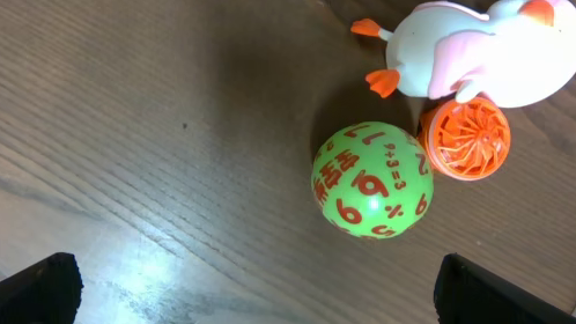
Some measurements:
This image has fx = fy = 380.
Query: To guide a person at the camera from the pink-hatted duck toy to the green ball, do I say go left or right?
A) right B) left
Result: B
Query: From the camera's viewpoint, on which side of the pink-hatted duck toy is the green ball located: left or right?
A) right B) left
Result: B
